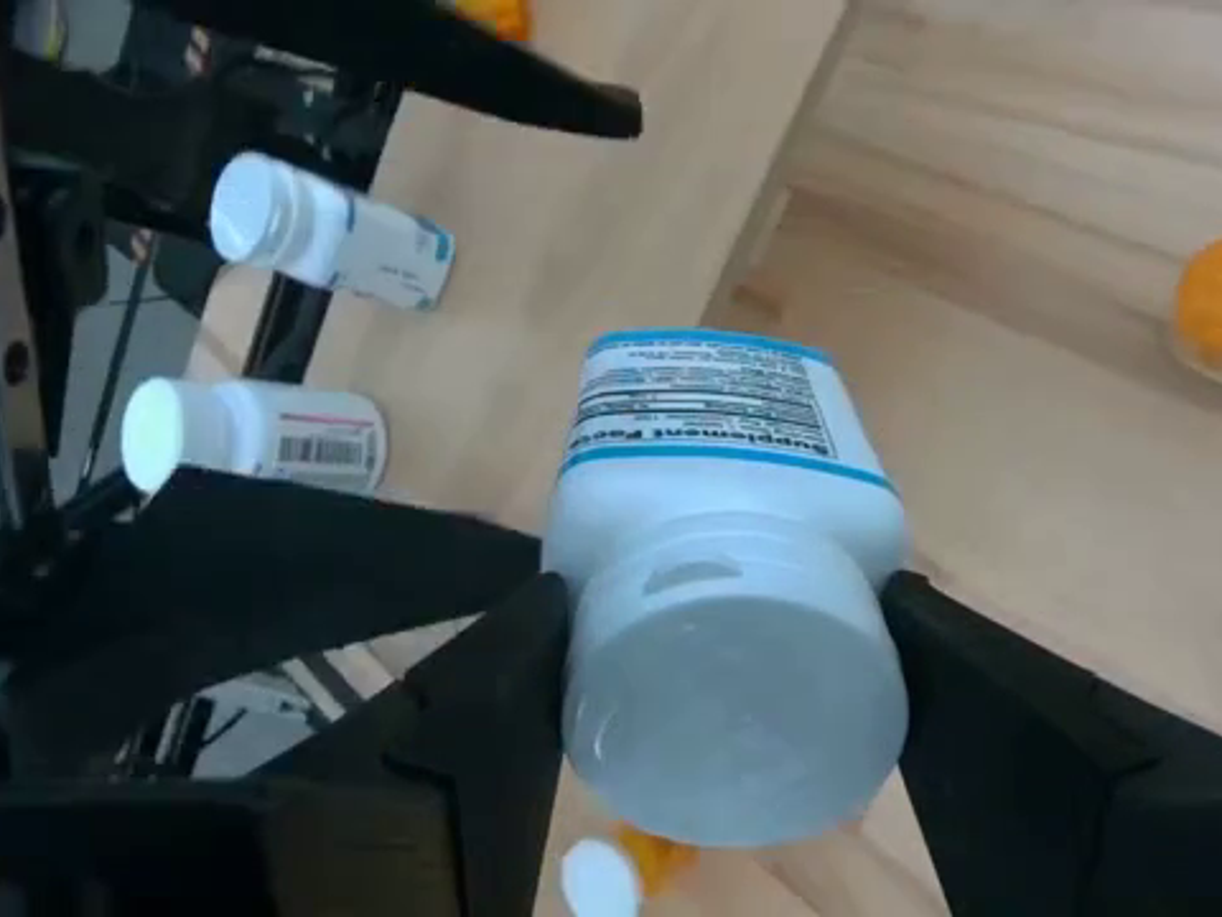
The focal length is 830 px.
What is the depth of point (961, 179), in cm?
38.6
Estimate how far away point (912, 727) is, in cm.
9.1
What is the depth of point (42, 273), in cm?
12.8
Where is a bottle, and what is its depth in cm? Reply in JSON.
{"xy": [721, 612], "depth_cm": 8.0}
